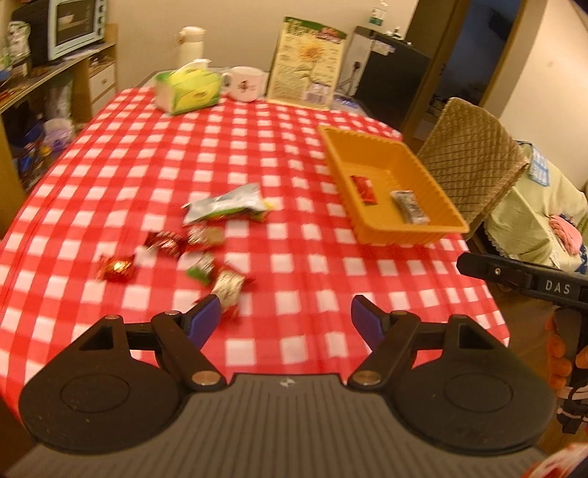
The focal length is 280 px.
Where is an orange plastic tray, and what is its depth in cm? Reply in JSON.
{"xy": [386, 161], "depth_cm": 57.2}
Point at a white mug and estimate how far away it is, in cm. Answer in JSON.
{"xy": [246, 80], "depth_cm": 61.7}
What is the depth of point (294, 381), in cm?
6.0
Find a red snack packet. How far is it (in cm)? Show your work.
Pixel: (368, 195)
Opposite edges: (359, 175), (373, 204)
Size in pixels = √((373 - 359)² + (204 - 175)²) = 32 px
Actual size ≈ 5.8 cm
Distance from the camera = focal length × actual size / size in pixels = 280 × 5.8 / 32 = 50.8 cm
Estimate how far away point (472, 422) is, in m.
0.037
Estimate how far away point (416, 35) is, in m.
2.079
